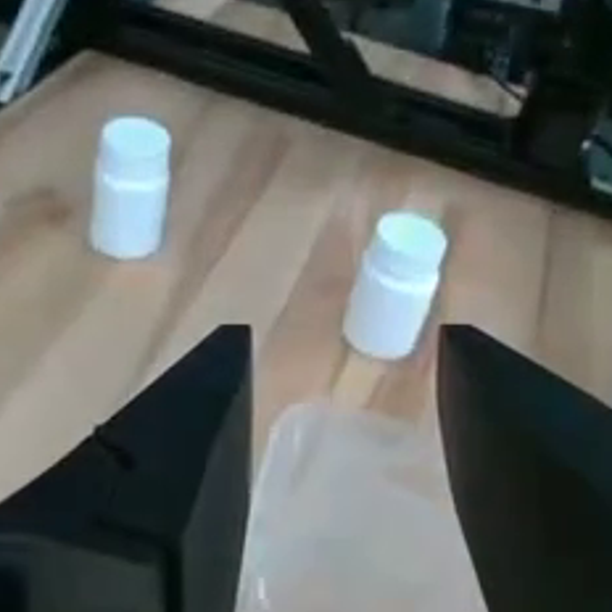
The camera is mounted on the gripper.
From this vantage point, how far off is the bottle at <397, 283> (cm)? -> 43 centimetres
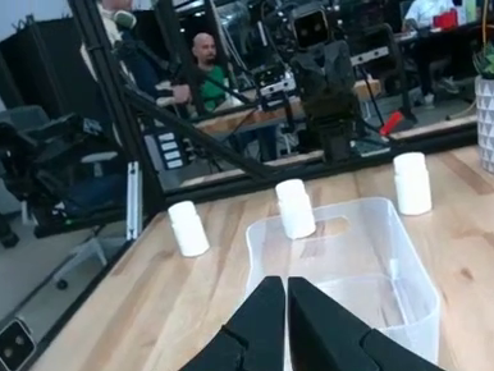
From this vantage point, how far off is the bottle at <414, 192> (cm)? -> 51 centimetres
